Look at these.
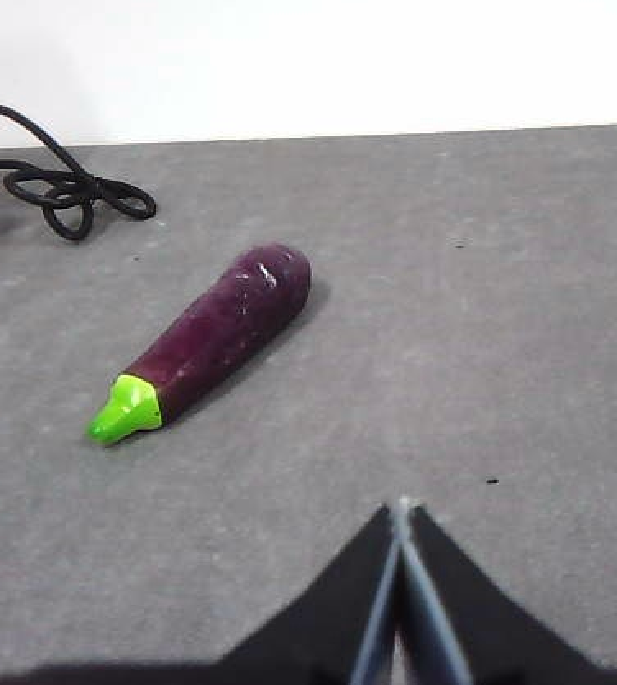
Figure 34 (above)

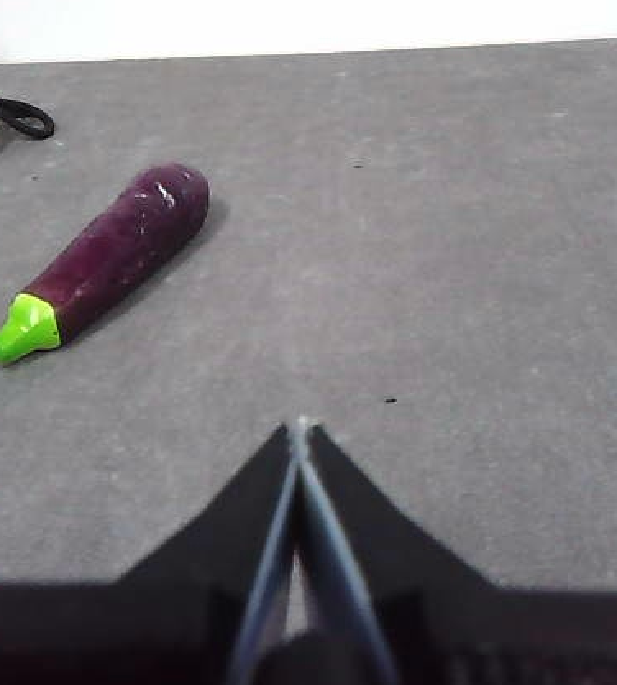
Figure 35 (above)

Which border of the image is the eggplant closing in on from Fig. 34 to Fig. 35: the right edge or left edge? left edge
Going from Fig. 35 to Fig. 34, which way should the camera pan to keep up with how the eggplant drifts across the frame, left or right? right
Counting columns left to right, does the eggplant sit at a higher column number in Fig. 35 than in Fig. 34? no
